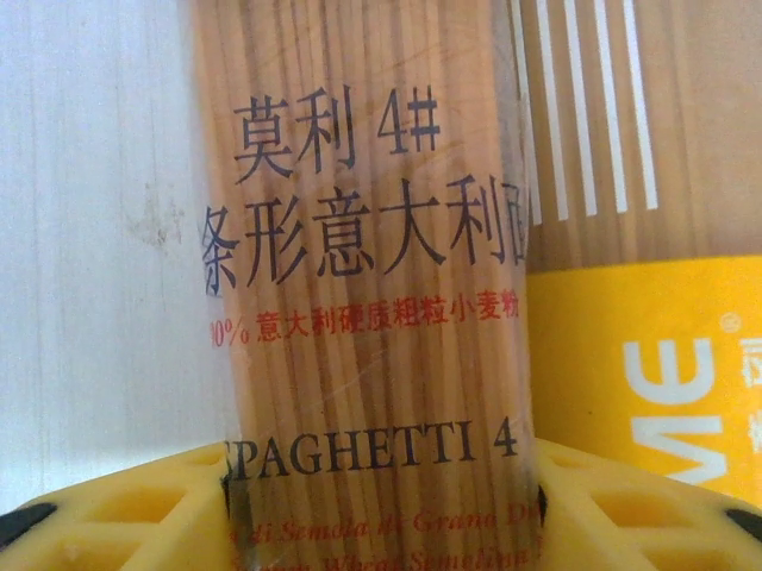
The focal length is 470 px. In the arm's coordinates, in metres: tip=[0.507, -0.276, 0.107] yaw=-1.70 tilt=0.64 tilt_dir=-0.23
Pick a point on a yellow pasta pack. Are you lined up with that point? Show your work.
Yellow pasta pack: pixel (643, 369)
Spot straight below the gripper: (386, 431)
Error right in the picture: about 0.050 m
Error up in the picture: about 0.014 m
Picture right, in the arm's axes = (cos(yaw), sin(yaw)) = (cos(-1.70), sin(-1.70)) = (-0.129, -0.992)
Picture up, in the arm's axes = (-sin(yaw), cos(yaw)) = (0.992, -0.129)
Move = error right * picture right + error up * picture up = 0.050 * (-0.129, -0.992) + 0.014 * (0.992, -0.129) = (0.007, -0.051) m
New position = tip + move = (0.507, -0.276) + (0.007, -0.051) = (0.514, -0.327) m
Length of the move = sqrt(0.007^2 + (-0.051)^2) = 0.051 m
Lined up (within 0.02 m)? 0.051 >= 0.02, so no
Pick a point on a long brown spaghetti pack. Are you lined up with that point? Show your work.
Long brown spaghetti pack: pixel (369, 238)
Spot straight below the gripper: (386, 431)
Error right in the picture: about -0.004 m
Error up in the picture: about 0.034 m
Picture right, in the arm's axes = (cos(yaw), sin(yaw)) = (cos(-1.70), sin(-1.70)) = (-0.129, -0.992)
Picture up, in the arm's axes = (-sin(yaw), cos(yaw)) = (0.992, -0.129)
Move = error right * picture right + error up * picture up = -0.004 * (-0.129, -0.992) + 0.034 * (0.992, -0.129) = (0.034, 0.000) m
New position = tip + move = (0.507, -0.276) + (0.034, 0.000) = (0.541, -0.276) m
Length of the move = sqrt(0.034^2 + 0.000^2) = 0.034 m
Lined up (within 0.02 m)? 0.034 >= 0.02, so no
